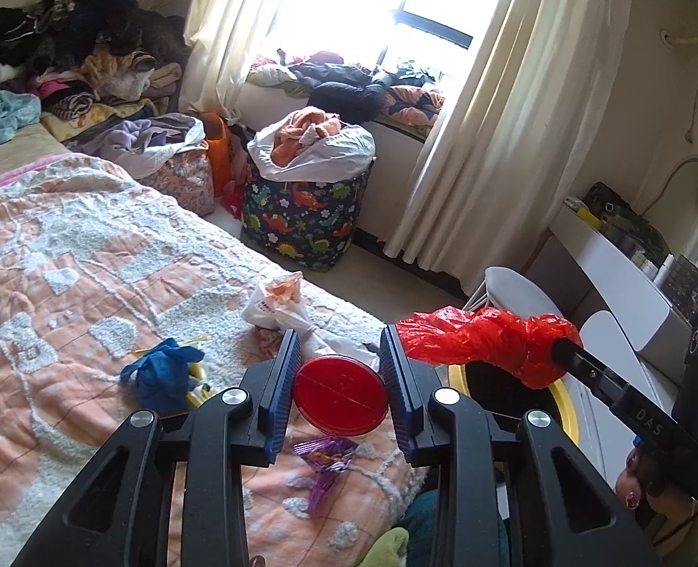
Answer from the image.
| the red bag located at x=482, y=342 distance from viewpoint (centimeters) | 17.3 |
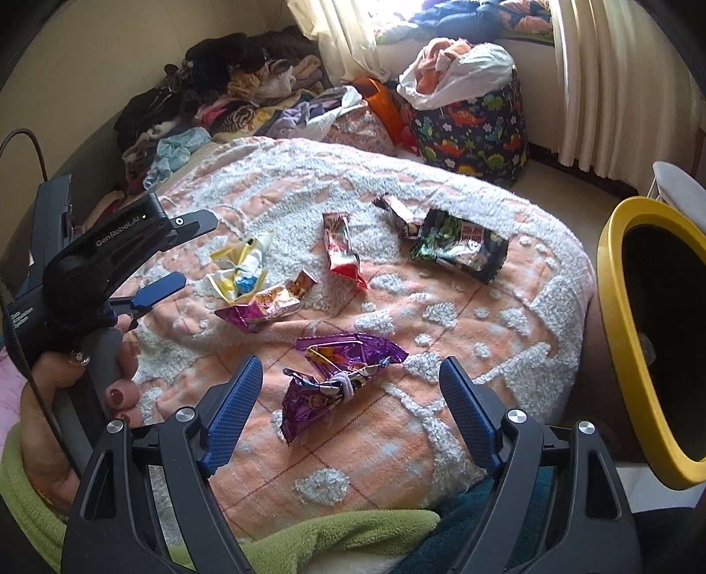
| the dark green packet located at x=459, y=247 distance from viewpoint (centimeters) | 19.0 |
